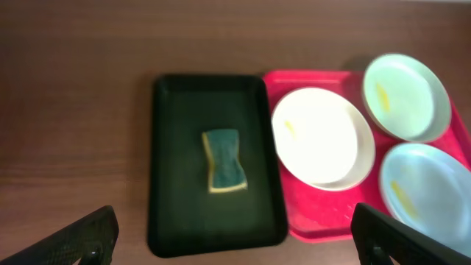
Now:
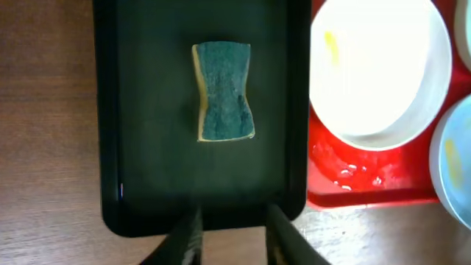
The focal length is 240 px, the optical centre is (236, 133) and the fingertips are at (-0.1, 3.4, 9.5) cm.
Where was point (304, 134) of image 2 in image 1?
[276, 176]
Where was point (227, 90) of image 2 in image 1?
[225, 156]
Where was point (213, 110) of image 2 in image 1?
[218, 169]
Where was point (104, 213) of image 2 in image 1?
[149, 242]
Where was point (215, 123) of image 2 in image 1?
[219, 177]
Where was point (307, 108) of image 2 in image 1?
[278, 162]
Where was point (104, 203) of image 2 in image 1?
[149, 235]
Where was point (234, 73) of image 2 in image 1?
[229, 146]
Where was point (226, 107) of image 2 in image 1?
[225, 167]
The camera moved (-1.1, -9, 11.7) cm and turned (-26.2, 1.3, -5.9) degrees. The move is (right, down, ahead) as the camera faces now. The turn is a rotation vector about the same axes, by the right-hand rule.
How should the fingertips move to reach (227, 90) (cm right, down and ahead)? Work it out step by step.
In image 1: (225, 156)
Lens distortion: small
With the camera's turn undone = (225, 156) rotated by (26.2, -1.3, 5.9) degrees = (222, 41)
Shift in y = 41 - 90 = -49 px
Pixels from centre = 41 - 133 = -92 px
Depth = (focal length * move down - pixels from centre * move ahead) / shift = (240 * (-9) - (-92) * 11.7) / (-49) = (-2160 - (-1076.4)) / (-49) = -1083.6 / (-49) = 22.1 cm
Right of the camera = (x - centre x) * depth / focal length = (227 - 236) * 22.1 / 240 = -0.8 cm
Down from the camera = (y - centre y) * depth / focal length = (90 - 133) * 22.1 / 240 = -4.0 cm
From the fingertips = (right, down, depth) - fingertips = (-0.8, -4.0, 22.1) - (-0.1, 3.4, 9.5) = (-0.7, -7.4, 12.6) cm
Is that point where the fingertips would close? no
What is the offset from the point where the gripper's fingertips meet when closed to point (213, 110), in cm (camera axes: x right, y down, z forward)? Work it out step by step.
In image 1: (218, 169)
Lens distortion: small
With the camera's turn undone = (218, 169) rotated by (26.2, -1.3, 5.9) degrees = (214, 54)
Shift in y = 54 - 110 = -56 px
Pixels from centre = 54 - 133 = -79 px
Depth = (focal length * move down - pixels from centre * move ahead) / shift = (240 * (-9) - (-79) * 11.7) / (-56) = (-2160 - (-924.3)) / (-56) = -1235.7 / (-56) = 22.1 cm
Right of the camera = (x - centre x) * depth / focal length = (213 - 236) * 22.1 / 240 = -2.1 cm
Down from the camera = (y - centre y) * depth / focal length = (110 - 133) * 22.1 / 240 = -2.1 cm
From the fingertips = (right, down, depth) - fingertips = (-2.1, -2.1, 22.1) - (-0.1, 3.4, 9.5) = (-2.0, -5.5, 12.6) cm
Is that point where the fingertips would close? no
